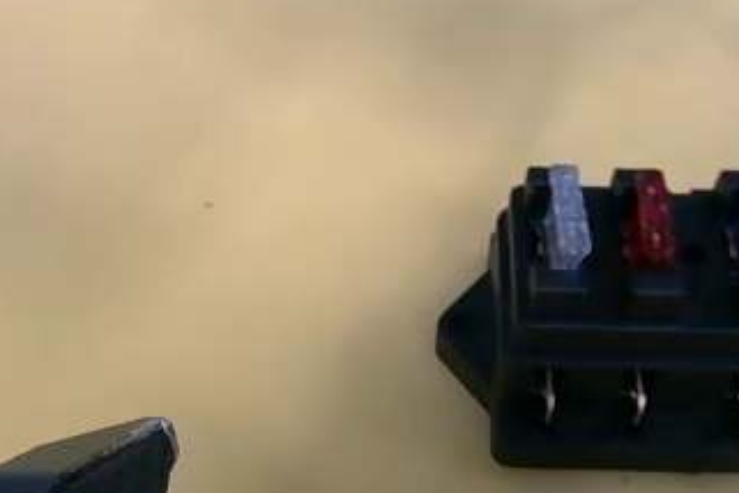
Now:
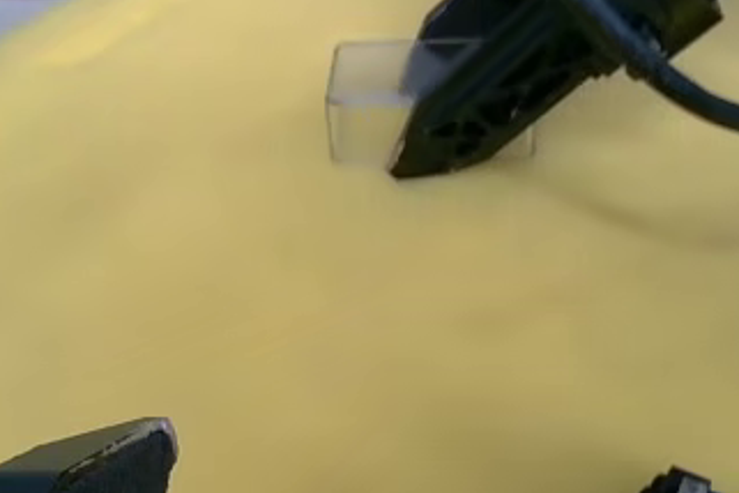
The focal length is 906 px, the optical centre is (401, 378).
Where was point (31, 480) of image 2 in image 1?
on the gripper
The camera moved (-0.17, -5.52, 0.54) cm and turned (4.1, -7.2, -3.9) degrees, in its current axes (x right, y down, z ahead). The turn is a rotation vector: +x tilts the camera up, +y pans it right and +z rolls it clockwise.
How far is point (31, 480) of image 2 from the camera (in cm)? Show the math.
Match in image 1: it moves with the camera, so can't triangulate
Depth ≈ 7.3 cm
